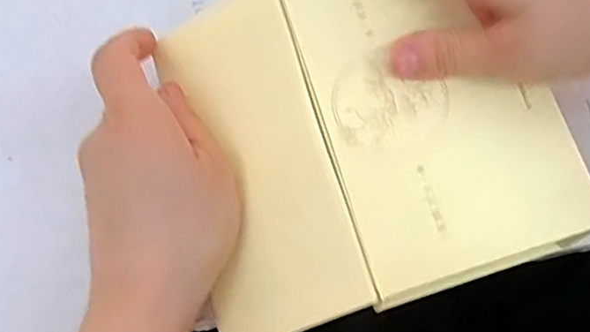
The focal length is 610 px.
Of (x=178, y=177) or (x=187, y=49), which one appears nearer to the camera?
(x=178, y=177)

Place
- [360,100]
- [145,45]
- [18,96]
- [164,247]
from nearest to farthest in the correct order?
[164,247]
[360,100]
[145,45]
[18,96]

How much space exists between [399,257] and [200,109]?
0.380 feet

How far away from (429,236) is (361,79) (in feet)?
0.245

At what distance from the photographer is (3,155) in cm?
33.8

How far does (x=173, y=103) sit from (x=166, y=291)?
91mm

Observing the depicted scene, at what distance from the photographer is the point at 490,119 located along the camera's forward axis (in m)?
0.255

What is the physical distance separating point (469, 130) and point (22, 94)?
240 mm

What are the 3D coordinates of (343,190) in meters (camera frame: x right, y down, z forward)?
(0.020, 0.010, 0.254)

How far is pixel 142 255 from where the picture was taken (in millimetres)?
239

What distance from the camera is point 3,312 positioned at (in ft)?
1.030

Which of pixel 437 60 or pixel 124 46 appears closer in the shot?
pixel 437 60

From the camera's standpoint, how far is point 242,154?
0.276 metres

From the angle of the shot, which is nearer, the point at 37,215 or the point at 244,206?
the point at 244,206

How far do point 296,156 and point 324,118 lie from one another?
2.0 centimetres

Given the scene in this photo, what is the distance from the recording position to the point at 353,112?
264 millimetres

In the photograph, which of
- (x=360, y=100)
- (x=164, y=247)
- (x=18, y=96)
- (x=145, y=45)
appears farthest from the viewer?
(x=18, y=96)

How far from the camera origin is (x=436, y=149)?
255 millimetres

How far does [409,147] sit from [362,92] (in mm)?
32

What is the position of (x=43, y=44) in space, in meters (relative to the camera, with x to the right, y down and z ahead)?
(-0.138, -0.067, 0.358)

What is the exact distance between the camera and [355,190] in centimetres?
25.3

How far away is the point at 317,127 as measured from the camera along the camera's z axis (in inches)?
10.34

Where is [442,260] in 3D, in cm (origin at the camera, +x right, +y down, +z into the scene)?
(5.9, 3.8, 24.1)
